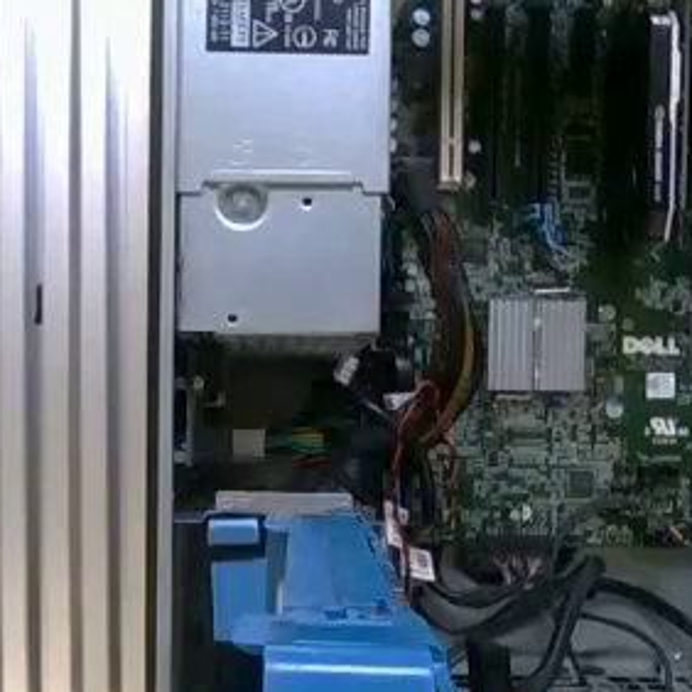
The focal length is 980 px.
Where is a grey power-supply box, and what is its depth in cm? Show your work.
Pixel: (283, 106)
Endpoints: (180, 97), (389, 100)
Apparent size = √((389 - 180)² + (100 - 97)²) = 209 px
Physical size ≈ 6.4 cm
Distance = focal length × physical size / apparent size = 980 × 6.4 / 209 = 30.0 cm
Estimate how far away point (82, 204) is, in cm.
46.5
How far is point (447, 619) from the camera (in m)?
0.45
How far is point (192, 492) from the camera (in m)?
0.33
